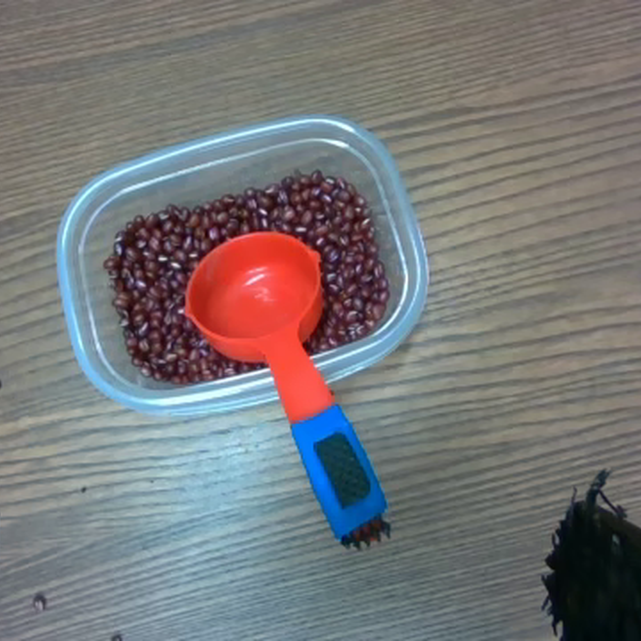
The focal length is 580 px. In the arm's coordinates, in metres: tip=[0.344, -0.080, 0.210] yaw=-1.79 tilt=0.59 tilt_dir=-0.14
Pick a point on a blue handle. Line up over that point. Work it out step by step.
Blue handle: at (346, 483)
Where the gripper would land: (297, 463)
Gap right in the picture ≈ 0.017 m
Gap up in the picture ≈ -0.006 m
Picture right, in the arm's axes = (cos(yaw), sin(yaw)) = (cos(-1.79), sin(-1.79)) = (-0.217, -0.976)
Picture up, in the arm's axes = (-sin(yaw), cos(yaw)) = (0.976, -0.217)
Move = gap right × picture right + gap up × picture up = 0.017 × (-0.217, -0.976) + (-0.006) × (0.976, -0.217) = (-0.010, -0.015) m
Target = tip + move = (0.344, -0.080) + (-0.010, -0.015) = (0.334, -0.095) m
Length of the move = √((-0.010)² + (-0.015)²) = 0.018 m
Lined up to begin with (within 0.02 m)? 0.018 < 0.02, so yes
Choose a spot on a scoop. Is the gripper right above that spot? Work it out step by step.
Scoop: at (255, 300)
Where the gripper would land: (297, 463)
Gap right in the picture ≈ -0.024 m
Gap up in the picture ≈ 0.074 m
Picture right, in the arm's axes = (cos(yaw), sin(yaw)) = (cos(-1.79), sin(-1.79)) = (-0.217, -0.976)
Picture up, in the arm's axes = (-sin(yaw), cos(yaw)) = (0.976, -0.217)
Move = gap right × picture right + gap up × picture up = -0.024 × (-0.217, -0.976) + 0.074 × (0.976, -0.217) = (0.077, 0.007) m
Target = tip + move = (0.344, -0.080) + (0.077, 0.007) = (0.421, -0.073) m
Length of the move = √(0.077² + 0.007²) = 0.077 m
Lined up (within 0.02 m)? 0.077 ≥ 0.02, so no
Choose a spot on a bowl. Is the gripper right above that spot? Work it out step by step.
Bowl: at (223, 162)
Where the gripper would land: (297, 463)
Gap right in the picture ≈ -0.036 m
Gap up in the picture ≈ 0.133 m
Picture right, in the arm's axes = (cos(yaw), sin(yaw)) = (cos(-1.79), sin(-1.79)) = (-0.217, -0.976)
Picture up, in the arm's axes = (-sin(yaw), cos(yaw)) = (0.976, -0.217)
Move = gap right × picture right + gap up × picture up = -0.036 × (-0.217, -0.976) + 0.133 × (0.976, -0.217) = (0.138, 0.006) m
Target = tip + move = (0.344, -0.080) + (0.138, 0.006) = (0.482, -0.074) m
Length of the move = √(0.138² + 0.006²) = 0.138 m
Lined up (within 0.02 m)? 0.138 ≥ 0.02, so no
